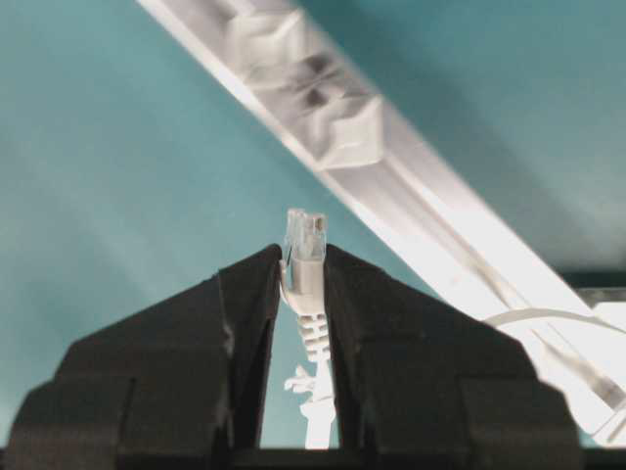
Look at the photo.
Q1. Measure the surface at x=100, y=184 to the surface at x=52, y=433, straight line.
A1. 7 inches.

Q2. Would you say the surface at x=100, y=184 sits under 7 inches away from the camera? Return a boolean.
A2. False

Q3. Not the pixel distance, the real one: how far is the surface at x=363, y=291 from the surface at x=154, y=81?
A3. 6 inches.

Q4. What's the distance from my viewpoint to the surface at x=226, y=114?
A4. 9 inches.

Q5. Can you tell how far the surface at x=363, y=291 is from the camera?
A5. 4 inches.

